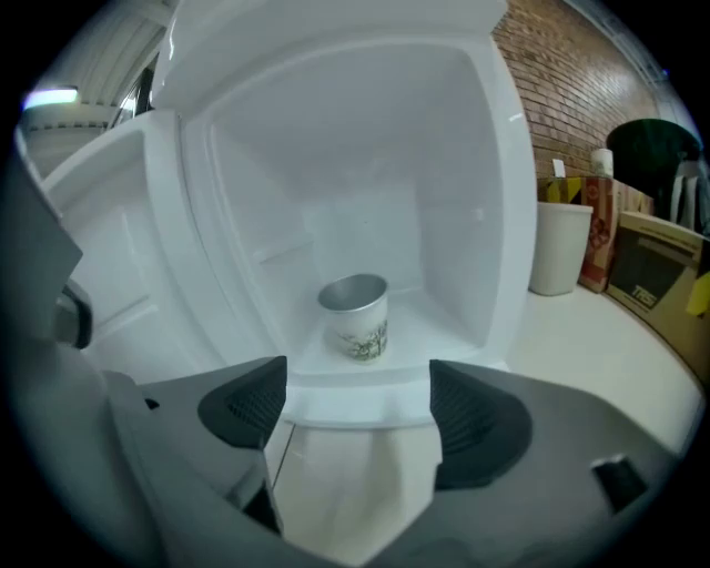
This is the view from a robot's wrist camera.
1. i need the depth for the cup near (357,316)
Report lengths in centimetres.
14.7
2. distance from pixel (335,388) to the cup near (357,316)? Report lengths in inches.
3.6
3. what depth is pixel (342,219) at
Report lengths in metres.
0.266
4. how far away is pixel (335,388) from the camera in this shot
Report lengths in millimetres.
166
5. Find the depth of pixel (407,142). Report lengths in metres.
0.194
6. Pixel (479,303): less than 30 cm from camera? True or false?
true
